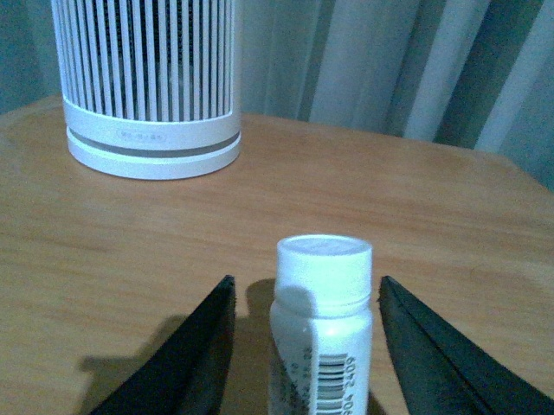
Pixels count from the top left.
depth from camera for the glossy orange-brown wooden bedside table seen at [432, 215]
In inches, please. A rough figure will do.

Roughly 9 inches.

Give me the depth of the ribbed white cylinder seen at [145, 86]. In inches, please. A rough figure will do.

Roughly 8 inches.

Give me the depth of the spot at [153, 194]. In inches, please. A rough figure will do.

Roughly 8 inches.

